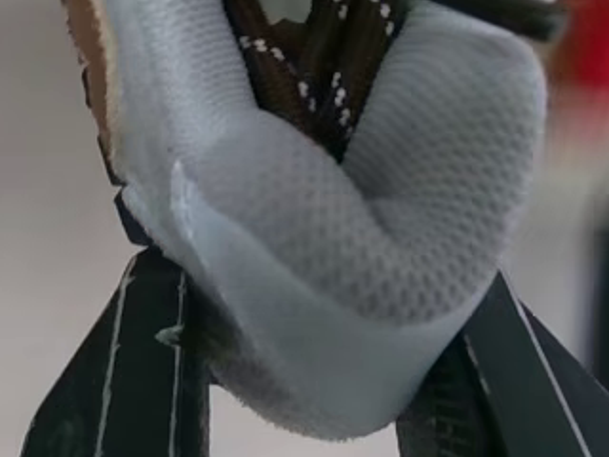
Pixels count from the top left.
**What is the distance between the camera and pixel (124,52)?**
65 mm

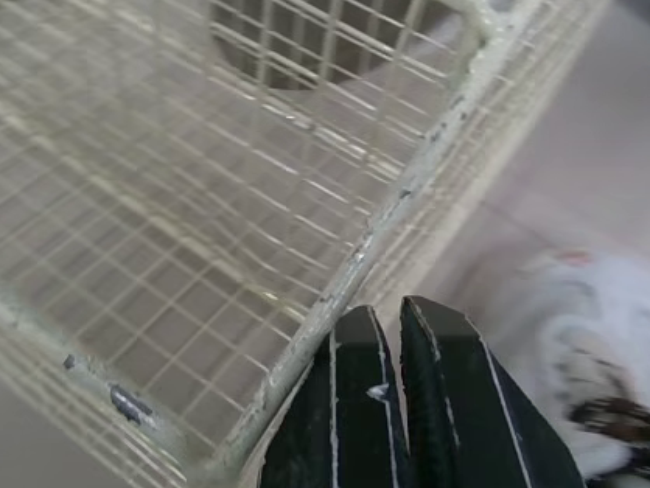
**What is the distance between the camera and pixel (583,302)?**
197 mm

